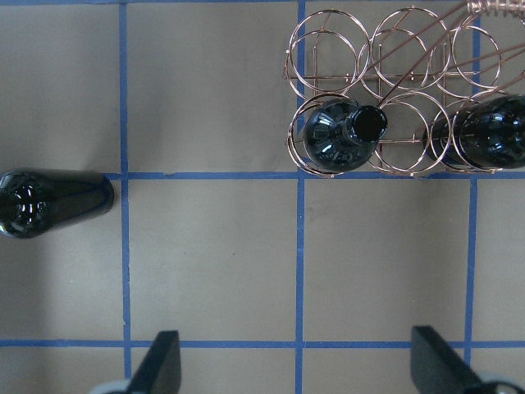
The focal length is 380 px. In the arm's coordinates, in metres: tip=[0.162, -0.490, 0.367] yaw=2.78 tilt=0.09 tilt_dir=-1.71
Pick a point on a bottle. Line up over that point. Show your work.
Bottle: pixel (41, 200)
Spot straight below the gripper: (279, 237)
Error right in the image ≈ -0.236 m
Error up in the image ≈ 0.058 m
Image right, in the arm's axes = (cos(yaw), sin(yaw)) = (cos(2.78), sin(2.78)) = (-0.935, 0.354)
Image up, in the arm's axes = (-sin(yaw), cos(yaw)) = (-0.354, -0.935)
Move = error right × image right + error up × image up = -0.236 × (-0.935, 0.354) + 0.058 × (-0.354, -0.935) = (0.200, -0.138) m
Target = tip + move = (0.162, -0.490) + (0.200, -0.138) = (0.362, -0.628) m
Length of the move = √(0.200² + (-0.138)²) = 0.243 m
Lined up before moving (within 0.02 m)? 0.243 ≥ 0.02, so no
